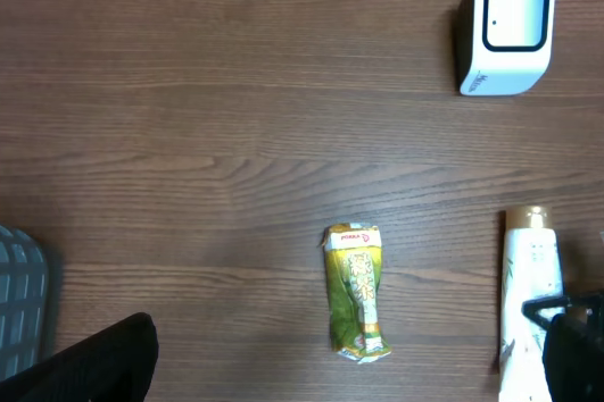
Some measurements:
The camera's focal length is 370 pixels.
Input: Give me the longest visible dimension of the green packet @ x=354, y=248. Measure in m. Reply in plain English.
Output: 0.136 m end to end.
